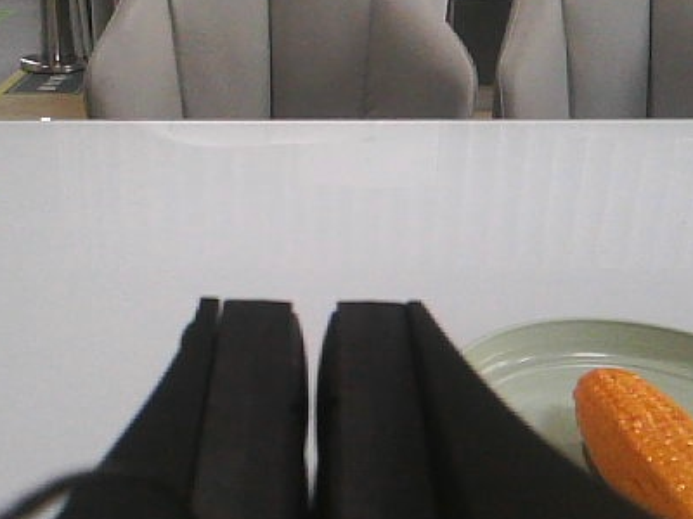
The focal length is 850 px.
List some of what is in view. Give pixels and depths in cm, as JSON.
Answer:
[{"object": "corn", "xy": [690, 478], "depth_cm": 34.0}]

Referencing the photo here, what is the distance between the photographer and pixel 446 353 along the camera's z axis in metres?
0.100

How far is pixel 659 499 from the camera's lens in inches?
13.44

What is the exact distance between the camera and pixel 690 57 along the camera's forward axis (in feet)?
3.835

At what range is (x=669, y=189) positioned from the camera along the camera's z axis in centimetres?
72.3

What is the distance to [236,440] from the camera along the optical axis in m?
0.085

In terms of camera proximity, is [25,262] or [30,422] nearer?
[30,422]

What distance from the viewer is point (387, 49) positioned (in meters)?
1.085

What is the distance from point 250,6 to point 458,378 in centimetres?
107.6

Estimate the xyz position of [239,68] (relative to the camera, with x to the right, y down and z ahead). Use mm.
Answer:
(-142, -255, 1110)

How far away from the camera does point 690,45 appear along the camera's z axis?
3.825ft

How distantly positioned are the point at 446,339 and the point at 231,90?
104.6 cm

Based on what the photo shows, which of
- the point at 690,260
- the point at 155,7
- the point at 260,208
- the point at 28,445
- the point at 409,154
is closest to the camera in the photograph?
the point at 28,445

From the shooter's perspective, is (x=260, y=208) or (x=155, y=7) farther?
(x=155, y=7)

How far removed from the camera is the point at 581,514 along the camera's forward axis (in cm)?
7.2

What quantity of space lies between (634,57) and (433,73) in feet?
1.034

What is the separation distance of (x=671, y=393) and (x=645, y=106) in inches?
33.09

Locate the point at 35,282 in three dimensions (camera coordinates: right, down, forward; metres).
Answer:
(-0.199, 0.015, 0.544)
